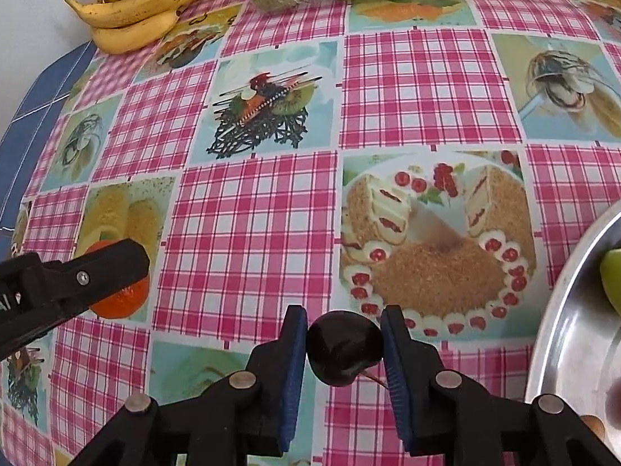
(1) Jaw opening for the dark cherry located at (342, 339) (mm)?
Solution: 27 millimetres.
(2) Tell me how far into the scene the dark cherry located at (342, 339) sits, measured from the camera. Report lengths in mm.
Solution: 111 millimetres.
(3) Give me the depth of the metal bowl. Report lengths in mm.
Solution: 138 millimetres.
